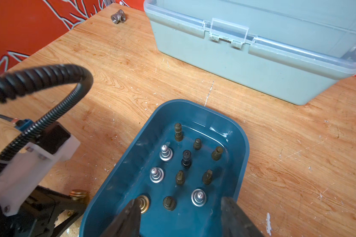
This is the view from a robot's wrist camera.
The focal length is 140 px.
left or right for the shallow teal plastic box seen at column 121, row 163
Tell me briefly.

Going by the photo, left.

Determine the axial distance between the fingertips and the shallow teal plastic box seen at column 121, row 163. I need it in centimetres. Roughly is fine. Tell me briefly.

Estimated 10 cm.

